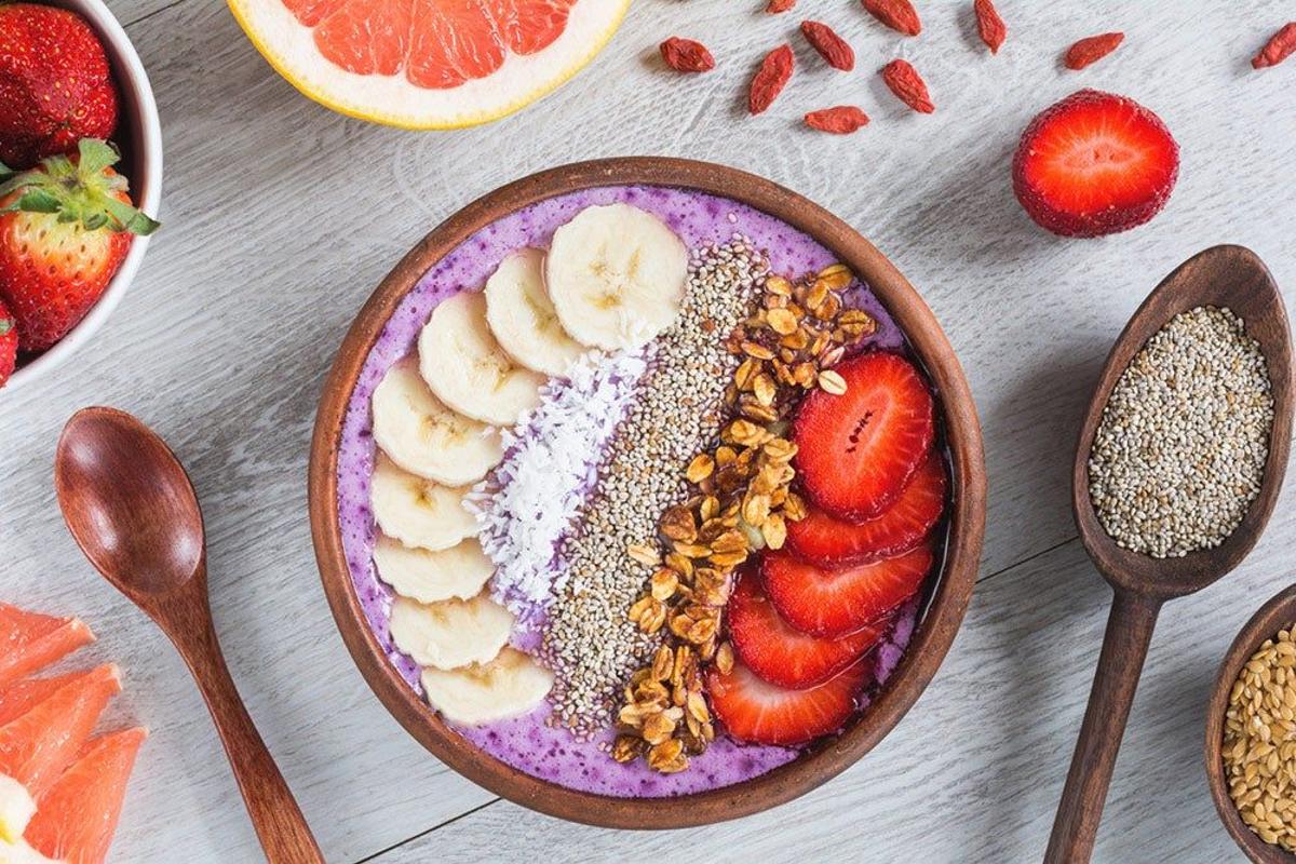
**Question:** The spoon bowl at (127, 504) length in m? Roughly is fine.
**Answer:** About 0.05 m, I think.

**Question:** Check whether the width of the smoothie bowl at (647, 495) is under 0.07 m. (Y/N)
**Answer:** N

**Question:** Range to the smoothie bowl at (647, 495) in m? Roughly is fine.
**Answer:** I'd say 0.44 m.

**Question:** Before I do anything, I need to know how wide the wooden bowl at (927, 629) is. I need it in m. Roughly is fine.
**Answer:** About 0.15 m across.

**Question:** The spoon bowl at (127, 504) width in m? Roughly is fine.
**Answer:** 0.03 m

